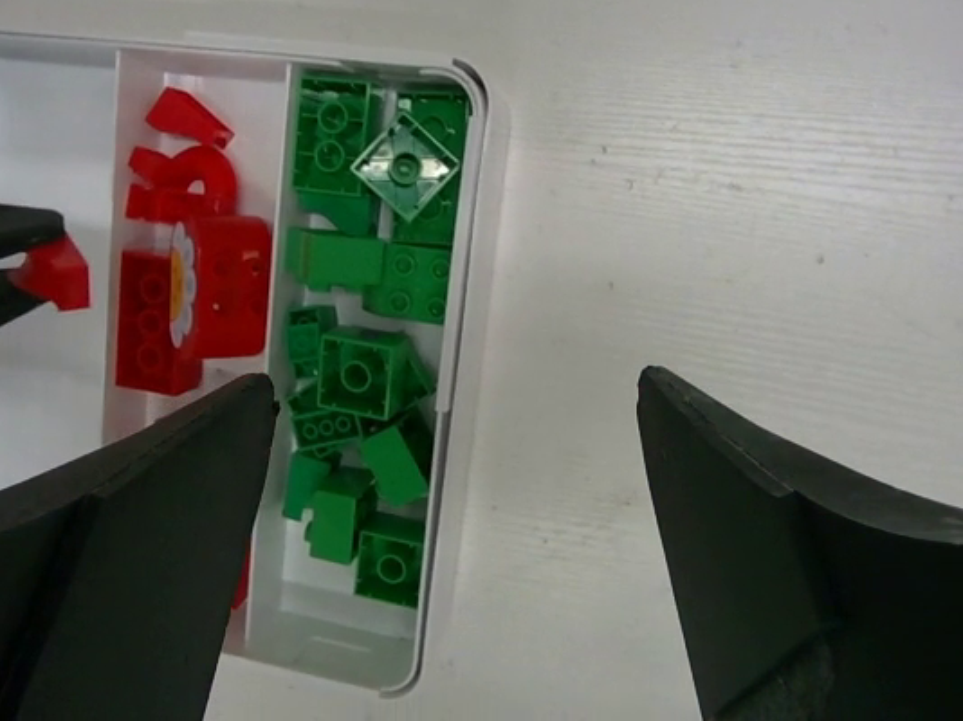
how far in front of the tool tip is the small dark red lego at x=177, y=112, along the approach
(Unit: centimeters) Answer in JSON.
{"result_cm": 18.5}

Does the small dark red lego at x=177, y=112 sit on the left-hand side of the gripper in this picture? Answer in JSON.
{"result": true}

